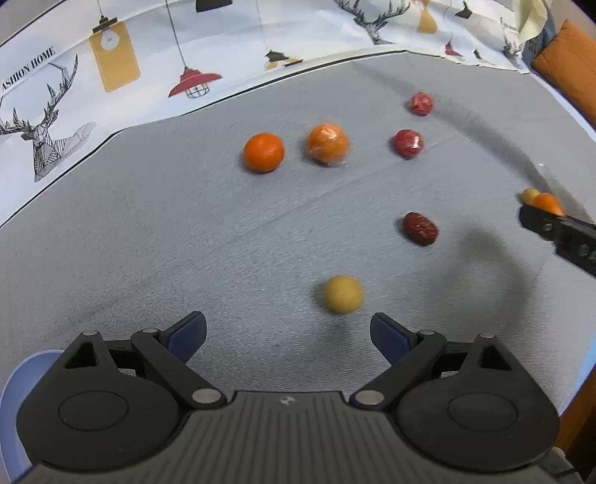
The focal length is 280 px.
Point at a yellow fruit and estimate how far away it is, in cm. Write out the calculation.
Location: (342, 293)
Endpoints: (329, 279), (357, 308)
Span in the image = sqrt((357 - 329)**2 + (308 - 279)**2) = 40 px
Physical span ~ 2.8 cm
Depth = focal length * physical span / span in the image = 280 * 2.8 / 40 = 19.6 cm
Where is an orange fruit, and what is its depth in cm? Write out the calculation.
Location: (263, 150)
Endpoints: (243, 152), (284, 152)
Span in the image = 284 - 243 = 41 px
Physical span ~ 3.7 cm
Depth = focal length * physical span / span in the image = 280 * 3.7 / 41 = 25.3 cm
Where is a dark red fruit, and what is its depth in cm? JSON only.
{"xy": [419, 229], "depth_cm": 20.7}
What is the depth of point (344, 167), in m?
0.252
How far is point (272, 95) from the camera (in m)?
0.312
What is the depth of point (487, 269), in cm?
19.8
